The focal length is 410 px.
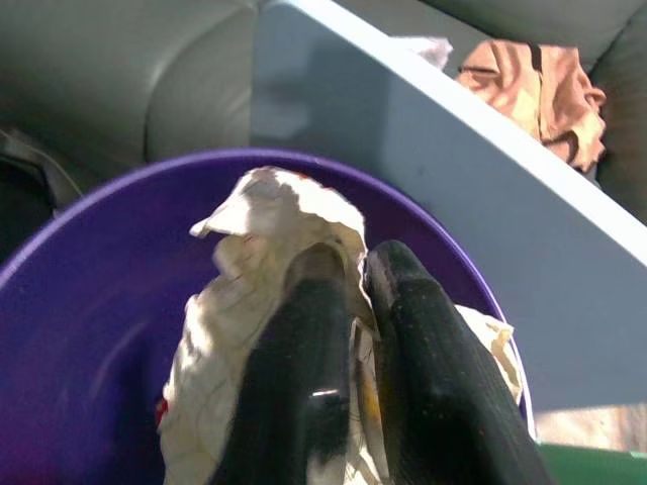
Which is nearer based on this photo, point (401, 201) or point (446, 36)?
point (401, 201)

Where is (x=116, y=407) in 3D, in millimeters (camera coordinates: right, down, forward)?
(-143, 119, 285)

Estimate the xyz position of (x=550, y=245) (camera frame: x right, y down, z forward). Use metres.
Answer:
(0.135, 0.005, 0.241)

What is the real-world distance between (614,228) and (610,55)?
597mm

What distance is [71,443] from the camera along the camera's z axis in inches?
9.77

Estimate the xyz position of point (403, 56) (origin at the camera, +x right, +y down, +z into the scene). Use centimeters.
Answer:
(4.9, -10.8, 24.4)

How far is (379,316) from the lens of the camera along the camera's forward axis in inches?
3.07

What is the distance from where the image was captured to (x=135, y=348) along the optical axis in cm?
29.9

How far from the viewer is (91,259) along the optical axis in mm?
237

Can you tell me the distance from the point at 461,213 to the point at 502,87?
0.394 metres

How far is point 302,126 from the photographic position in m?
0.307

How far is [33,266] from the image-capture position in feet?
0.668

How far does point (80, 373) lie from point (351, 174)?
0.211 meters

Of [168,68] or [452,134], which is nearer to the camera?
[452,134]

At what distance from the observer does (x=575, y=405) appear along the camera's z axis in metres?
0.305

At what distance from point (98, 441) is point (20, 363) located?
87 mm

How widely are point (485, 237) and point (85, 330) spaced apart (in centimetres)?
26.1

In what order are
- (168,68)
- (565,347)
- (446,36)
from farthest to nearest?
(446,36)
(168,68)
(565,347)

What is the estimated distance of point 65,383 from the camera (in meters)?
0.247

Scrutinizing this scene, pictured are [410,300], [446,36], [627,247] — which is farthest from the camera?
[446,36]

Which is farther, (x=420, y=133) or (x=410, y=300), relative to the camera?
(x=420, y=133)

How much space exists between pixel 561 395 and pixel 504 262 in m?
0.125

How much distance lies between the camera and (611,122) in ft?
1.872
